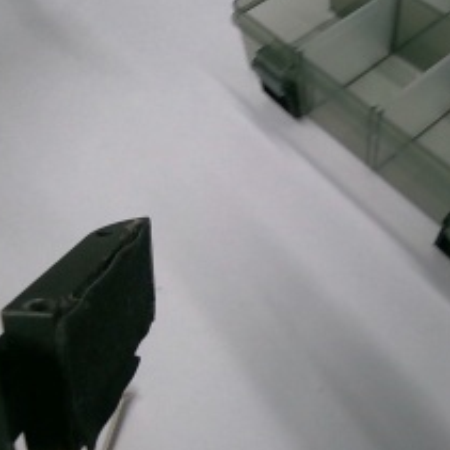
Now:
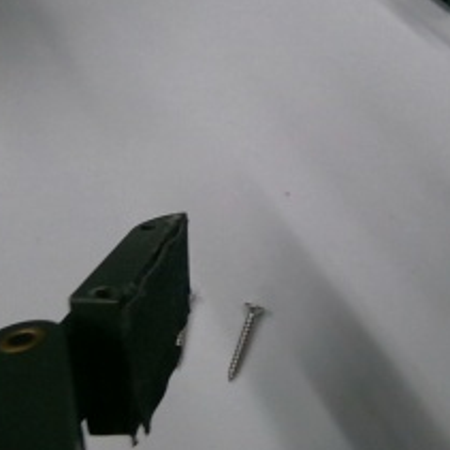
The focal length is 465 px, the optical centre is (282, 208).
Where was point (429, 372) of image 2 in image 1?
[269, 437]
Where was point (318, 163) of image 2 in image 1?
[185, 259]
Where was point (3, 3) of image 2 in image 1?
out of view
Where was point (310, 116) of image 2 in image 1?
[180, 217]
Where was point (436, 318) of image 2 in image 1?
[276, 390]
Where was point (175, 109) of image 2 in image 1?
[66, 217]
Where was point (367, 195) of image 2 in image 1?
[225, 285]
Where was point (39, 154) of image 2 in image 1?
out of view
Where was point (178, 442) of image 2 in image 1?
out of view
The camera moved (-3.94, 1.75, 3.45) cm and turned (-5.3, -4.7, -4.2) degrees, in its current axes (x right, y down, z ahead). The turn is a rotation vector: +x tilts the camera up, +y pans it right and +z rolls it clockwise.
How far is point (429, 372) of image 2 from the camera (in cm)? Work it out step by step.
Match in image 1: (269, 437)
Lens distortion: small
Corrected for the turn = (269, 437) rotated by (5.3, 4.7, 4.2) degrees = (292, 386)
Disparity in x = 292 − 429 = -137 px
Pixels from centre = 292 − 282 = 10 px
Depth = (focal length × move right − pixels from centre × move ahead) / disparity = (465 × (-3.94) − 10 × 3.45) / (-137) = (-1832.1 − 34.5) / (-137) = -1866.6 / (-137) = 13.6 cm
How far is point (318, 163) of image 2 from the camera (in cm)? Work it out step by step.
Match in image 1: (185, 259)
Lens distortion: small
Corrected for the turn = (185, 259) rotated by (5.3, 4.7, 4.2) degrees = (223, 210)
Disparity in x = 223 − 318 = -95 px
Pixels from centre = 223 − 282 = -59 px
Depth = (focal length × move right − pixels from centre × move ahead) / disparity = (465 × (-3.94) − (-59) × 3.45) / (-95) = (-1832.1 − (-203.55)) / (-95) = -1628.55 / (-95) = 17.1 cm
